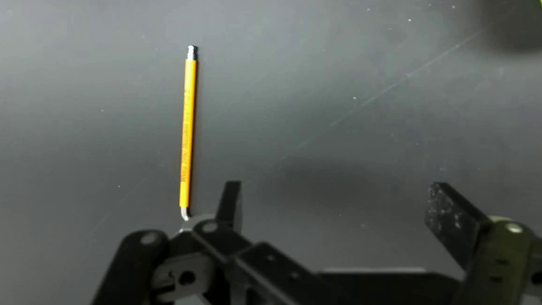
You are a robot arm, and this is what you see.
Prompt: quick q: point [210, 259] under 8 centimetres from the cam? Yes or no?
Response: no

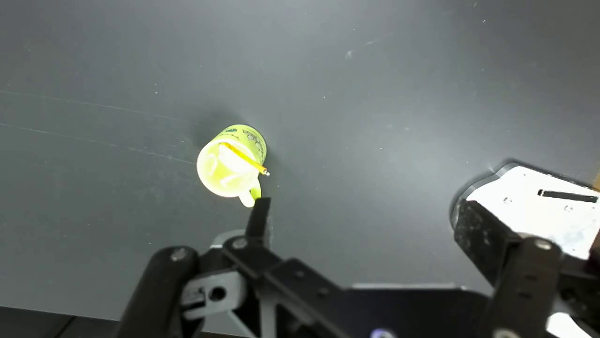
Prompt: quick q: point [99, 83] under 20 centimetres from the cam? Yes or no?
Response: no

